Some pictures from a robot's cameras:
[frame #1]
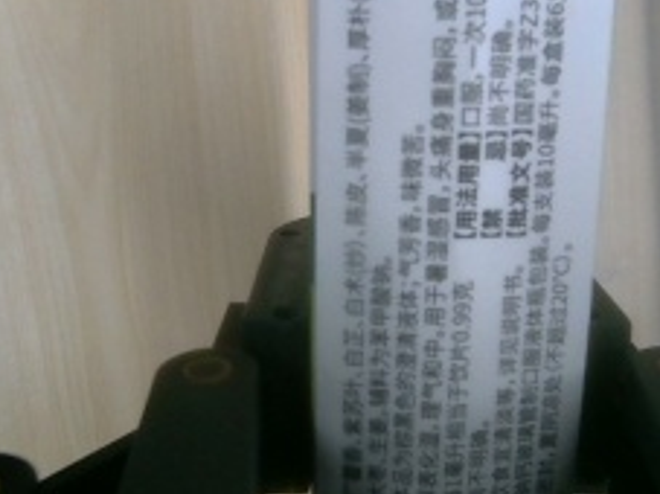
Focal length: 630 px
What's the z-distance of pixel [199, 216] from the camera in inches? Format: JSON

{"answer_in": 10.5}

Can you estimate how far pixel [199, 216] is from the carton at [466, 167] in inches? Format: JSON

{"answer_in": 8.3}

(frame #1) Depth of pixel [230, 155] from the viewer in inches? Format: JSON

{"answer_in": 10.3}

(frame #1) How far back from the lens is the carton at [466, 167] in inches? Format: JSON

{"answer_in": 2.6}

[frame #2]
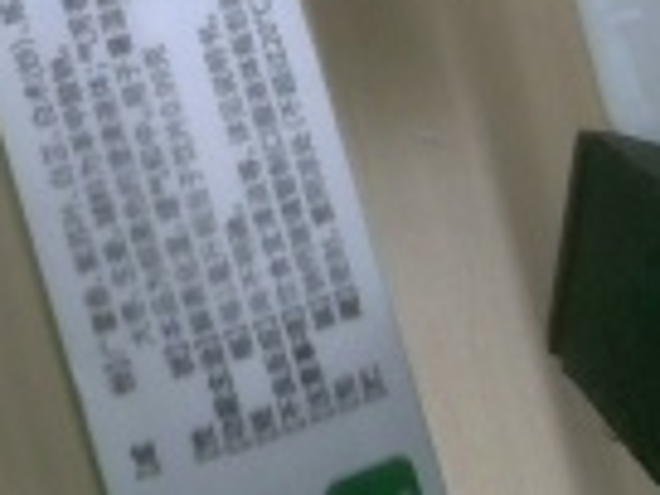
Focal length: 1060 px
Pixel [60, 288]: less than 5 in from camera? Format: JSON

{"answer": true}

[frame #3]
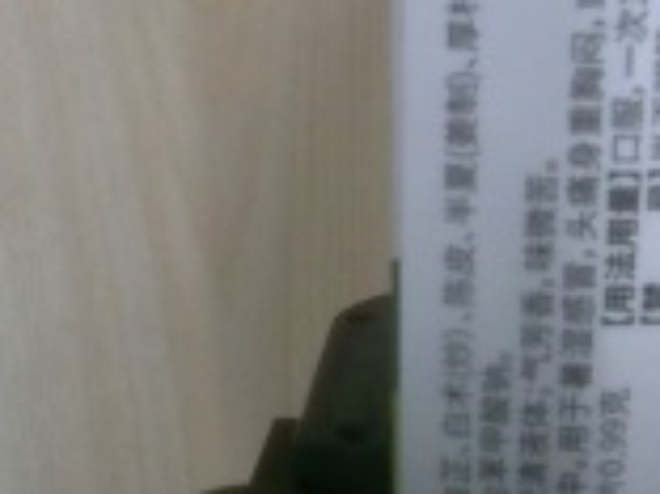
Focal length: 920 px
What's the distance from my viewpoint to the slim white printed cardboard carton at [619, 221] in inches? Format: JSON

{"answer_in": 2.4}

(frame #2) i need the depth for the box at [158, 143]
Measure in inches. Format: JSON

{"answer_in": 3.3}

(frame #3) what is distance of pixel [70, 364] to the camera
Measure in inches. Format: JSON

{"answer_in": 7.3}

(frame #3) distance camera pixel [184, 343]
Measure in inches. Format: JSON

{"answer_in": 7.3}

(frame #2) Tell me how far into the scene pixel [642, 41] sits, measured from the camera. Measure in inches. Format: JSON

{"answer_in": 5.3}

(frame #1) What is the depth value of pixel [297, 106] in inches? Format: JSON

{"answer_in": 10.3}

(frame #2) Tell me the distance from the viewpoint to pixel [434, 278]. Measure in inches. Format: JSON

{"answer_in": 7.6}

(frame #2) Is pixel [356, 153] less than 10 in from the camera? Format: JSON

{"answer": true}

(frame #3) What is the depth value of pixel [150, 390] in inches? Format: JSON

{"answer_in": 7.3}

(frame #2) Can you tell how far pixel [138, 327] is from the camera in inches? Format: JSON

{"answer_in": 3.3}

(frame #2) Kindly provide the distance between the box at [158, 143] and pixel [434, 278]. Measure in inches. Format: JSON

{"answer_in": 4.5}

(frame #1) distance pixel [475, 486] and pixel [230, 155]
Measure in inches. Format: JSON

{"answer_in": 8.2}

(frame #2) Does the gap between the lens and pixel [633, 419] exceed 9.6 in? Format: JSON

{"answer": false}

